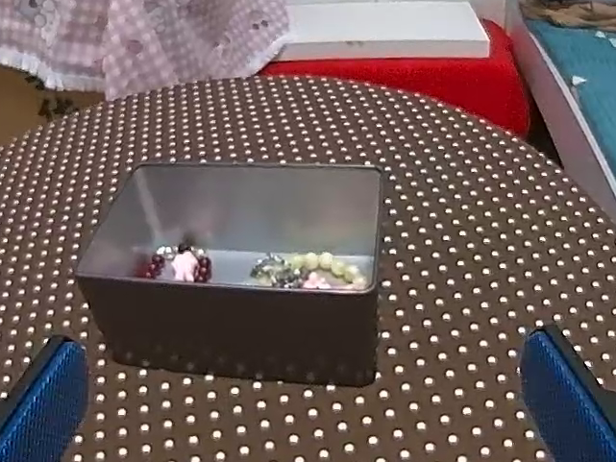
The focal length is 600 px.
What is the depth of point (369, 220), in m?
0.333
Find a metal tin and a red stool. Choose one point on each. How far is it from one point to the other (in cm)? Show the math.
Metal tin: at (241, 212), depth ≈ 34.9 cm
Red stool: at (487, 86), depth ≈ 140.1 cm
Gap across the image ≈ 56.3 cm
Depth gap = 140.1 - 34.9 = 105.2 cm
Total distance = √(gap across the image² + depth gap²) = √(56.3² + 105.2²) = 119.3 cm
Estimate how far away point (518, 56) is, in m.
1.538
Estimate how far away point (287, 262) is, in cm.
34.8
